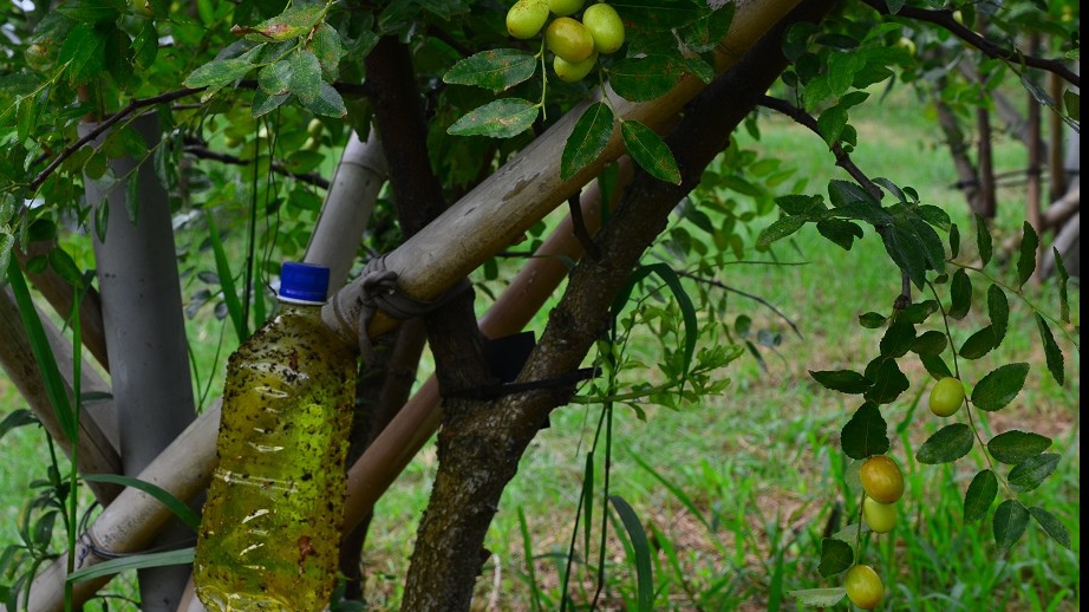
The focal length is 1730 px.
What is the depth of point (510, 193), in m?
1.103
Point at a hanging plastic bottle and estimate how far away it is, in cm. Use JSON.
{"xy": [281, 468], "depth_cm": 122.9}
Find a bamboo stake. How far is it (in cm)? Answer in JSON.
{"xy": [419, 277], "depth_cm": 115.4}
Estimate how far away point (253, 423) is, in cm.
122.4
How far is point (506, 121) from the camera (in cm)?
94.2
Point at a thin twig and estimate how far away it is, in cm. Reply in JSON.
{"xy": [970, 37], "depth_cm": 113.8}
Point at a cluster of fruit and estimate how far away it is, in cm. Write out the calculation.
Pixel: (887, 495)
Edges: (851, 599), (947, 377)
Size in pixels = sqrt((947 - 851)^2 + (599 - 377)^2) = 242 px
Physical size: about 13.9 cm
Depth = focal length * physical size / size in pixels = 1730 * 13.9 / 242 = 99.4 cm
